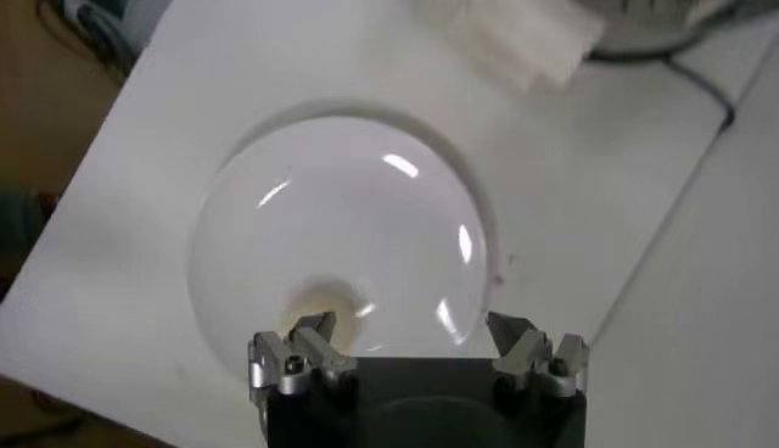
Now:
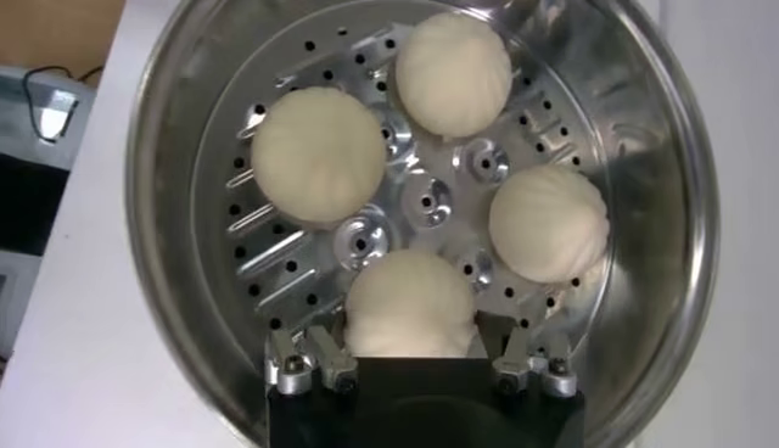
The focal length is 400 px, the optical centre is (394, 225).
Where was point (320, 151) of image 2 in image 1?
out of view
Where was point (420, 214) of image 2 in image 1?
out of view
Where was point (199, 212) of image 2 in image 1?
out of view
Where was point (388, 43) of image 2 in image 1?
out of view
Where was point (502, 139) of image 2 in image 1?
out of view
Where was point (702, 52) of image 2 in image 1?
out of view
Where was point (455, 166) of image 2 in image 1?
out of view
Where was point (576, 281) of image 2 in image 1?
out of view
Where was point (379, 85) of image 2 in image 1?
out of view
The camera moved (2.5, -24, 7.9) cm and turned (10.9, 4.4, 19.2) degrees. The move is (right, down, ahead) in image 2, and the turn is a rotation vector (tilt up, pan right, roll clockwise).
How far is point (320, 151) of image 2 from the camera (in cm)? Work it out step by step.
Match in image 1: out of view, so can't triangulate
Estimated depth ≈ 20.1 cm
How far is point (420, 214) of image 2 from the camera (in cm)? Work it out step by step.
Match in image 1: out of view, so can't triangulate
Estimated depth ≈ 25.7 cm
